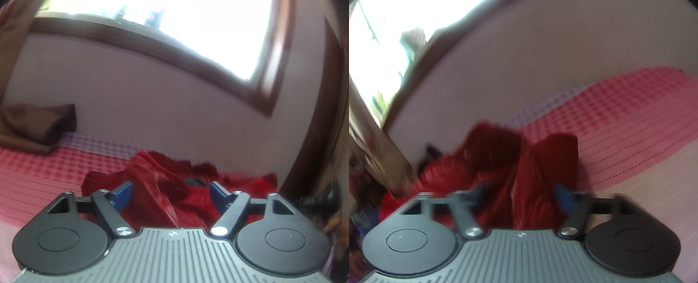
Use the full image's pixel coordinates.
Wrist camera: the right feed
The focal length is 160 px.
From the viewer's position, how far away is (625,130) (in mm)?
237

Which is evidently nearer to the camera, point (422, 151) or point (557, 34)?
point (557, 34)

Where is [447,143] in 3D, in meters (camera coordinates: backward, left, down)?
(-0.613, 0.311, -0.018)

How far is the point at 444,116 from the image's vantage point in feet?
1.748

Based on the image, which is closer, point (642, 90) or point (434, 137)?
point (642, 90)

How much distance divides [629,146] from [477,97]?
427 millimetres

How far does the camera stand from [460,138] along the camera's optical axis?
1.919 ft

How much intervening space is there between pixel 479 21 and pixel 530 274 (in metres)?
0.477

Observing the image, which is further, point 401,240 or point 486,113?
point 486,113

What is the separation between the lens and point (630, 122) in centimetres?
24.0

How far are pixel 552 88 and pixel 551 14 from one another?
20.3 centimetres

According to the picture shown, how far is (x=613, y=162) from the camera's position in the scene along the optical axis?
0.215m

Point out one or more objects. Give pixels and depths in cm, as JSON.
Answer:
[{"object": "bed cover", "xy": [632, 122], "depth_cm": 23.7}]

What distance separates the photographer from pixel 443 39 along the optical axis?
0.358 meters

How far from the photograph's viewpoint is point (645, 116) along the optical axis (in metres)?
0.226

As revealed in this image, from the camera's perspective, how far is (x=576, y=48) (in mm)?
331

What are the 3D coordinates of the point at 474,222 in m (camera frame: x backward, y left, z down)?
(-0.062, 0.022, 0.032)

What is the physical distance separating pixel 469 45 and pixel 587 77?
12.88 inches
